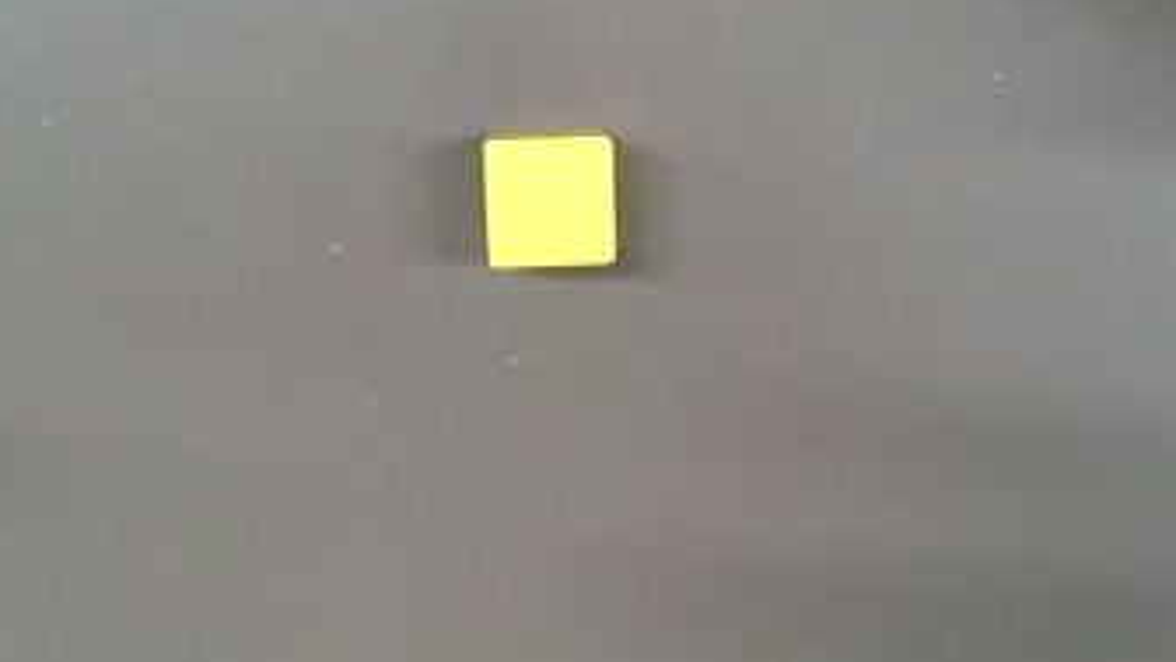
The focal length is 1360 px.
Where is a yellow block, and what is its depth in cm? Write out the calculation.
Position in the image: (554, 187)
Edges: (549, 134), (549, 267)
Span in pixels = 267 - 134 = 133 px
Real span ~ 5.1 cm
Depth = focal length * real span / span in pixels = 1360 * 5.1 / 133 = 52.2 cm
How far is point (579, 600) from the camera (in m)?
0.604
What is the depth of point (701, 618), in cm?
60.5
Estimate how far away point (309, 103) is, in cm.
56.5
